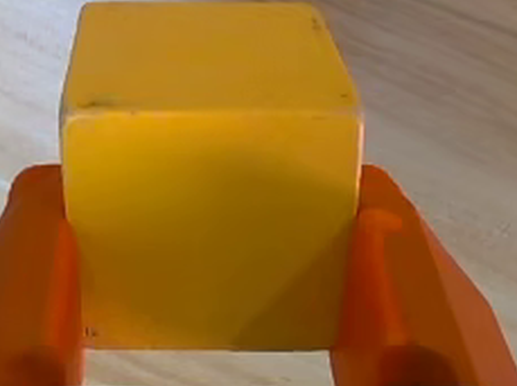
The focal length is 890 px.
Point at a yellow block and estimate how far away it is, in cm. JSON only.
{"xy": [208, 116], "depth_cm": 11.8}
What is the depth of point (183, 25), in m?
0.141
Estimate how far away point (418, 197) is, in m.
0.264
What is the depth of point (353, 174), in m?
0.122
